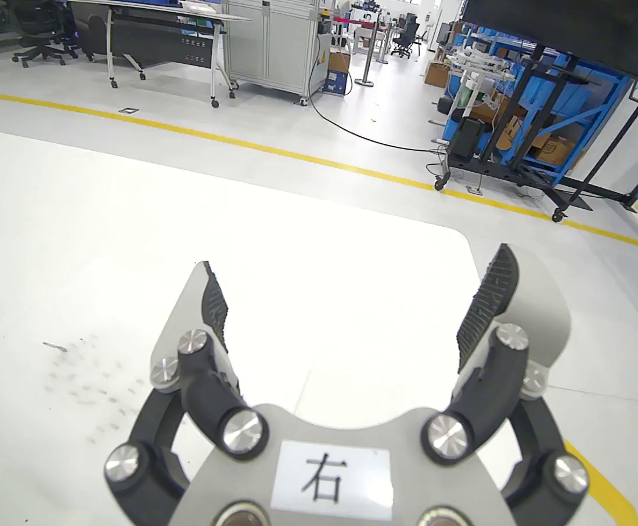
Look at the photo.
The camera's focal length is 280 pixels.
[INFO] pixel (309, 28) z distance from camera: 236.5 centimeters
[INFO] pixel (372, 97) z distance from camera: 344.2 centimeters
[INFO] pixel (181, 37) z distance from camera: 233.9 centimeters
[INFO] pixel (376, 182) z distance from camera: 194.3 centimeters
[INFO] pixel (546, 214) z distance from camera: 194.2 centimeters
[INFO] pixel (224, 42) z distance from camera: 254.3 centimeters
